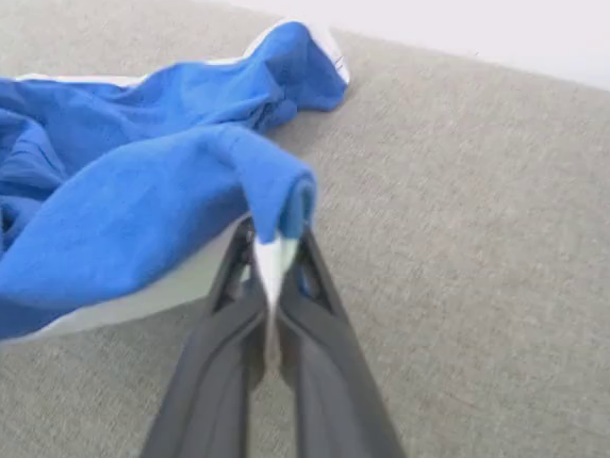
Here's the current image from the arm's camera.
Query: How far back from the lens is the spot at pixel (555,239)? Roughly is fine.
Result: 11 inches
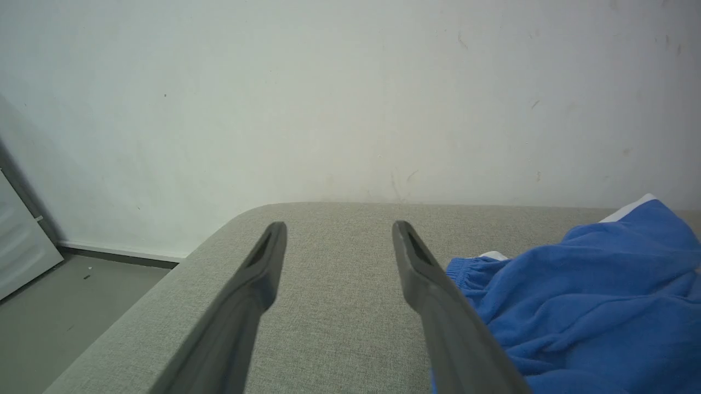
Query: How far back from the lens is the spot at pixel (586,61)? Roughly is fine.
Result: 15 inches
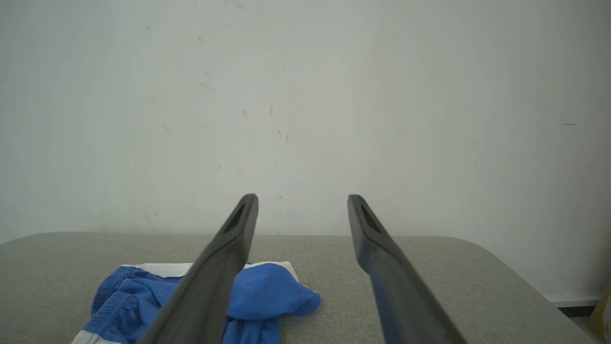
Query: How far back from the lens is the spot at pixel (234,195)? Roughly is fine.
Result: 24 inches
